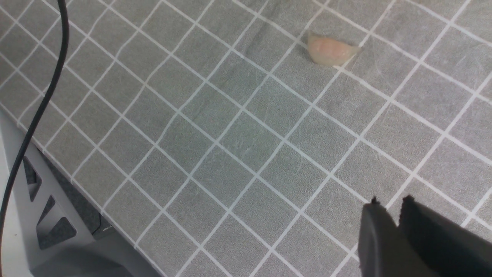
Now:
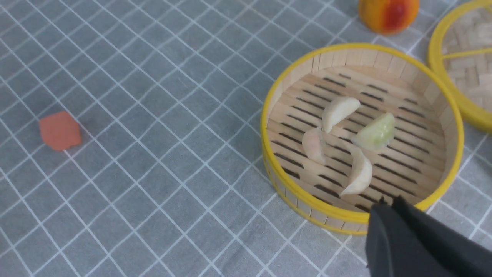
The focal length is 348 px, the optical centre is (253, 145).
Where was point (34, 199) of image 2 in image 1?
[30, 20]
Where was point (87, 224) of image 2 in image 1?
[88, 34]
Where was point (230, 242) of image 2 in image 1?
[251, 23]
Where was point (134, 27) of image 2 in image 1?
out of view
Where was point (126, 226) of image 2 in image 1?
[130, 27]
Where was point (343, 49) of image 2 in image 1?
out of view
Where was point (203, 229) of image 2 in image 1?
[218, 15]
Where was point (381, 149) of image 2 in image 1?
out of view
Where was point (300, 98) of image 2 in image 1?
out of view
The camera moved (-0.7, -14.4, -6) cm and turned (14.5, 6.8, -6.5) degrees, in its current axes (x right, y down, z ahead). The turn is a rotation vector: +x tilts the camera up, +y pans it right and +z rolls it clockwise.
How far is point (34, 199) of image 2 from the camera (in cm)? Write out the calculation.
In image 1: (30, 20)
Lens distortion: small
Without the rotation = (30, 20) rotated by (-14.5, -6.8, 6.5) degrees = (-4, 80)
Parallax in y = 80 - 199 = -119 px
Pixels from centre = 80 - 145 = -65 px
Depth = (focal length × move down - pixels from centre × move ahead) / parallax = (348 × (-14.4) - (-65) × (-6)) / (-119) = (-5011.2 - 390) / (-119) = -5401.2 / (-119) = 45.4 cm
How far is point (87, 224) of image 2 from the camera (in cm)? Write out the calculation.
In image 1: (88, 34)
Lens distortion: small
Without the rotation = (88, 34) rotated by (-14.5, -6.8, 6.5) degrees = (54, 102)
Parallax in y = 102 - 224 = -122 px
Pixels from centre = 102 - 145 = -43 px
Depth = (focal length × move down - pixels from centre × move ahead) / parallax = (348 × (-14.4) - (-43) × (-6)) / (-122) = (-5011.2 - 258) / (-122) = -5269.2 / (-122) = 43.2 cm
